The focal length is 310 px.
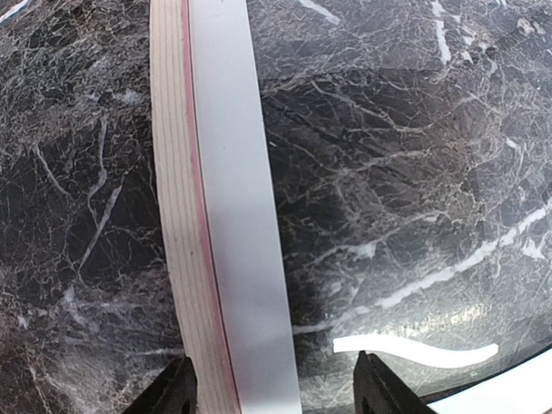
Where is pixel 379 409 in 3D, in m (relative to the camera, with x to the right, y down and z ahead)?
(0.028, 0.055, 0.069)

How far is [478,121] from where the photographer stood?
0.122 meters

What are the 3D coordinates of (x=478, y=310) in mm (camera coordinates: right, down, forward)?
(96, 49, 122)

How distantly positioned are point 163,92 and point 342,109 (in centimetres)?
7.6

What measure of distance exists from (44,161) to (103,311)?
0.079 metres

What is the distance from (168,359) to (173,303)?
0.028m

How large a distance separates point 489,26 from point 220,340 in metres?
0.208

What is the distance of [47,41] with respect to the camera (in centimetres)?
12.2

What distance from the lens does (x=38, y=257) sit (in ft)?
0.401

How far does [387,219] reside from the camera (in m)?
0.122

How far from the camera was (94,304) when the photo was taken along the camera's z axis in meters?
0.122

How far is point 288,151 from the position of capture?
4.80 inches

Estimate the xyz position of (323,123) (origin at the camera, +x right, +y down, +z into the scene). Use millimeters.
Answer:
(19, -33, 122)

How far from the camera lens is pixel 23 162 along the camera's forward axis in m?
0.122

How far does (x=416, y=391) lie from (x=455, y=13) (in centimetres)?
19.1

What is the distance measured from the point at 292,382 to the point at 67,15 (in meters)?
0.219

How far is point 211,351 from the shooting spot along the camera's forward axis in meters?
0.120

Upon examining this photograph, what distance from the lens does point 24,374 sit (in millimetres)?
122
